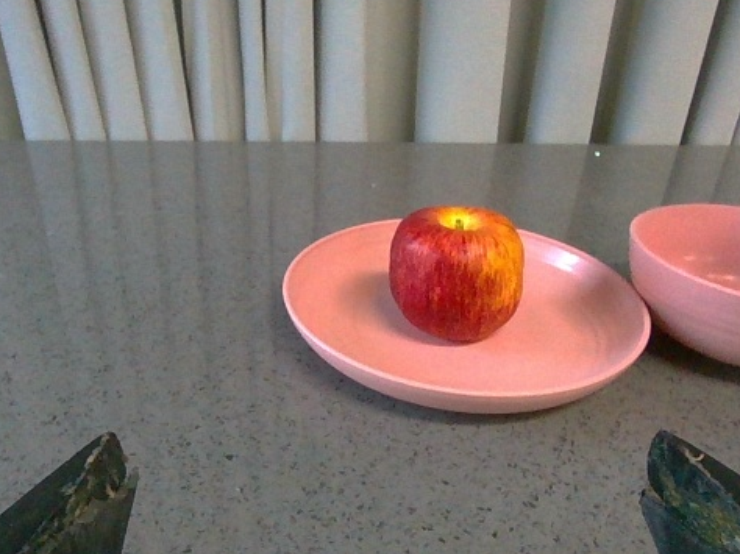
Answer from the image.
(1) Does the TCP fall short of the plate @ [352, 317] after 500 millimetres along its heading? (Y/N)
Solution: N
